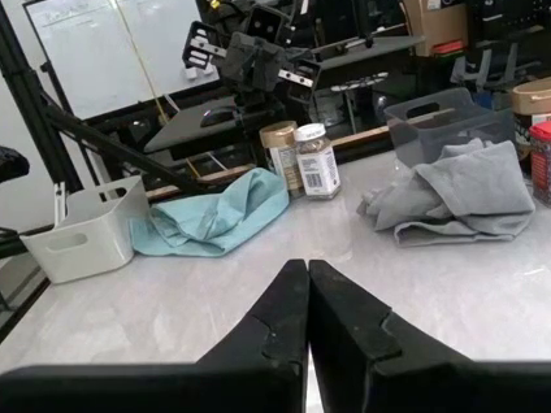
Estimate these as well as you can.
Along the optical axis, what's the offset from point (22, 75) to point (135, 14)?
It's 6.7ft farther away.
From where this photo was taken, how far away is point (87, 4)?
8.6ft from the camera.
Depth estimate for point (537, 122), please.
Looks like 1.5ft.
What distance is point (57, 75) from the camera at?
It's roughly 9.2ft from the lens.
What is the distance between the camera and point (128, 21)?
About 8.9ft.
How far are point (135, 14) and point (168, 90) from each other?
About 1.7ft.
